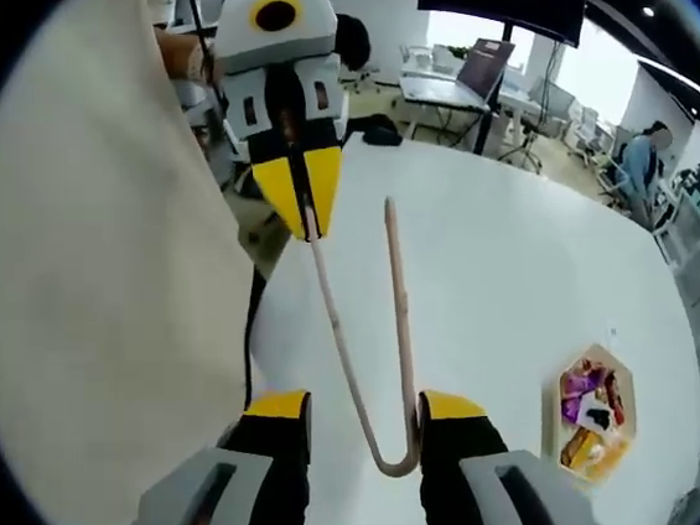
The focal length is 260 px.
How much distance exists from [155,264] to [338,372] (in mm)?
214

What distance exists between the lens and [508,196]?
0.49 metres

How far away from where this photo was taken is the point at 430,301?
1.080 ft

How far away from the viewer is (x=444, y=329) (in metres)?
0.30

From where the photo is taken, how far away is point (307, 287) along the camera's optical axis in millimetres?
341

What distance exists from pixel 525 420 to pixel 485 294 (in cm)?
18.8

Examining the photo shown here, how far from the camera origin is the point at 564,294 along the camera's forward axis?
0.33 metres

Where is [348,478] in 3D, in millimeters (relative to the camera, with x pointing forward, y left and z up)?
(197, 5, -216)

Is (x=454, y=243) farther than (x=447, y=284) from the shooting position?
Yes

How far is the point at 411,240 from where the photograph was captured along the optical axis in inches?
15.61

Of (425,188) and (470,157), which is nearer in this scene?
(425,188)

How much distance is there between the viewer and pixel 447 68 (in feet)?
5.45

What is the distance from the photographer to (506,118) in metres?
1.97

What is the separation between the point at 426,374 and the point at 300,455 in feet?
0.79

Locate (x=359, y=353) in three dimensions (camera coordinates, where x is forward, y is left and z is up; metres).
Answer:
(0.286, -0.011, -0.104)

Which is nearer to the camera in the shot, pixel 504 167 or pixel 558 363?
pixel 558 363

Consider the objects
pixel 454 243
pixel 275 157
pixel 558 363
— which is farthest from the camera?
pixel 454 243

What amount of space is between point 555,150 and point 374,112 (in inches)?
107.38

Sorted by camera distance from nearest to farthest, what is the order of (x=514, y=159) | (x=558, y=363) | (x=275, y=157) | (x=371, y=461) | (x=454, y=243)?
(x=275, y=157)
(x=371, y=461)
(x=558, y=363)
(x=454, y=243)
(x=514, y=159)

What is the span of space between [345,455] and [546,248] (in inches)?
18.87

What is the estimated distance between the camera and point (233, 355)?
225mm

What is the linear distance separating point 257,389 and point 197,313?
0.12m

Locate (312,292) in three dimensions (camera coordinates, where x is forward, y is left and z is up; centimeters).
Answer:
(33.7, 4.8, -3.9)
